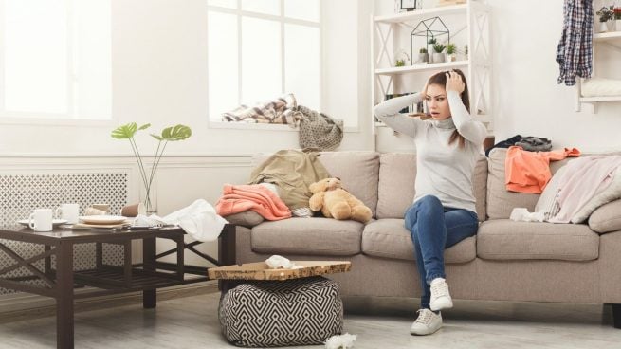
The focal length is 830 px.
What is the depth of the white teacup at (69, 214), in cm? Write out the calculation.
Opposite edges: (58, 211), (80, 211)
Physical span ≈ 9.7 cm
Span in the image = 80 - 58 = 22 px
Distance = focal length · physical span / span in the image = 830 · 9.7 / 22 = 366.0 cm
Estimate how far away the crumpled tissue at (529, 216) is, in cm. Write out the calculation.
Opposite edges: (510, 214), (545, 216)
Physical span ≈ 16.6 cm
Span in the image = √((545 - 510)² + (216 - 214)²) = 35 px
Distance = focal length · physical span / span in the image = 830 · 16.6 / 35 = 393.7 cm
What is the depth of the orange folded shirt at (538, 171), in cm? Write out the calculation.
Opposite edges: (506, 153), (580, 155)
Physical span ≈ 37.0 cm
Span in the image = √((580 - 506)² + (155 - 153)²) = 74 px
Distance = focal length · physical span / span in the image = 830 · 37.0 / 74 = 415.0 cm
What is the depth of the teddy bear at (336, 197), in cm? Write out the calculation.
Opposite edges: (308, 203), (371, 211)
Physical span ≈ 31.6 cm
Span in the image = √((371 - 308)² + (211 - 203)²) = 64 px
Distance = focal length · physical span / span in the image = 830 · 31.6 / 64 = 409.8 cm
